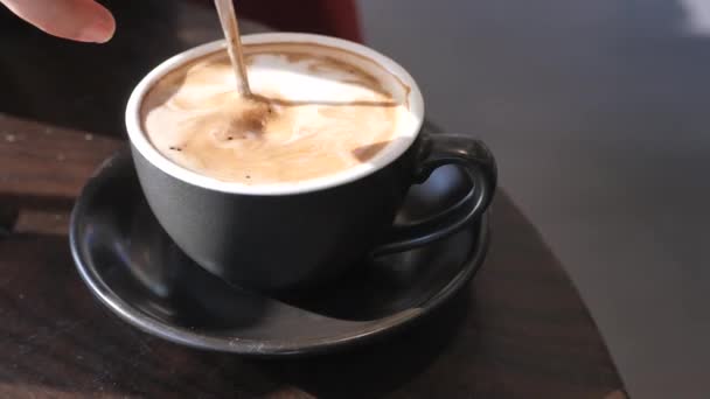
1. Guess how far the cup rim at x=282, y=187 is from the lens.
36.0 cm
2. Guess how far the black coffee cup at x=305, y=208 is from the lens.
36.3 cm
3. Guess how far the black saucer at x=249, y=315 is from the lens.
39.4 cm
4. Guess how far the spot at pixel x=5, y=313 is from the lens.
41.0 cm
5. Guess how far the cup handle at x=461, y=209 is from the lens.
39.8 cm
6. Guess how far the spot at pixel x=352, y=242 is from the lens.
38.5 cm
